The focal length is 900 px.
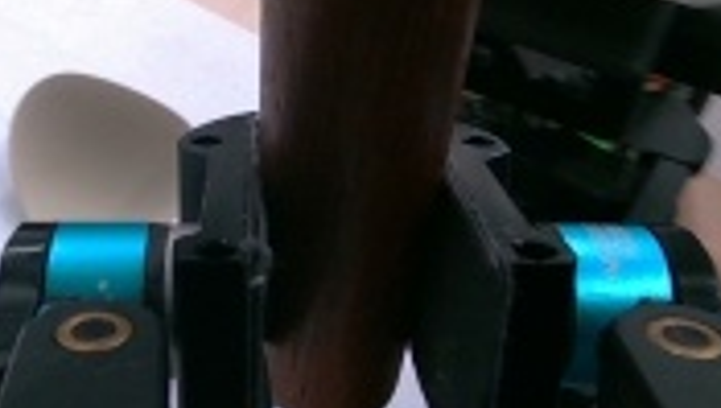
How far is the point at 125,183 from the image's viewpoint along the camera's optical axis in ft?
1.285

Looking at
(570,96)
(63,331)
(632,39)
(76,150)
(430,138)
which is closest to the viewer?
(63,331)

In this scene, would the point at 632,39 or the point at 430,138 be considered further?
the point at 632,39

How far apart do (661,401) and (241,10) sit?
0.592 meters

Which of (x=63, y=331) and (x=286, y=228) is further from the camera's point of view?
(x=286, y=228)

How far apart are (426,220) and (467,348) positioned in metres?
0.015

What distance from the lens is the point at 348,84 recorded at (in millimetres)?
83

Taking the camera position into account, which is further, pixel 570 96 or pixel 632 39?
pixel 570 96

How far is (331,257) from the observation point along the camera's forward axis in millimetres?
95

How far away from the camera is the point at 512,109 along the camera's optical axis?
17.8 cm

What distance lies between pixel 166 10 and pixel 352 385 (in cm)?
49.7

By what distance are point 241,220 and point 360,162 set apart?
0.013 meters

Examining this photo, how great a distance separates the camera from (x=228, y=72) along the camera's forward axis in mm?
545

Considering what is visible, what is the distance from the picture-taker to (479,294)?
84 mm

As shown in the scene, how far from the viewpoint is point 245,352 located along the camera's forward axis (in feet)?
0.263

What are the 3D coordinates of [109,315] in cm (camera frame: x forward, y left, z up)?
(7.1, 2.0, -0.9)

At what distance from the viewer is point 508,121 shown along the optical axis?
0.594ft

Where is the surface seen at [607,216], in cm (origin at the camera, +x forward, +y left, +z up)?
(18.8, -4.9, -0.2)

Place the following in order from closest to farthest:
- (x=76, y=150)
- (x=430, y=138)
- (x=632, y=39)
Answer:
(x=430, y=138)
(x=632, y=39)
(x=76, y=150)

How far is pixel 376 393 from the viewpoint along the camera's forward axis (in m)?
0.118

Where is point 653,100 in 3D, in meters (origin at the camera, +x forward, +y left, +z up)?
(0.187, -0.058, 0.021)

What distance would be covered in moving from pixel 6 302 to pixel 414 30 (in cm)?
4.5

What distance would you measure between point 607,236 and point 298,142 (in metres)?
0.031
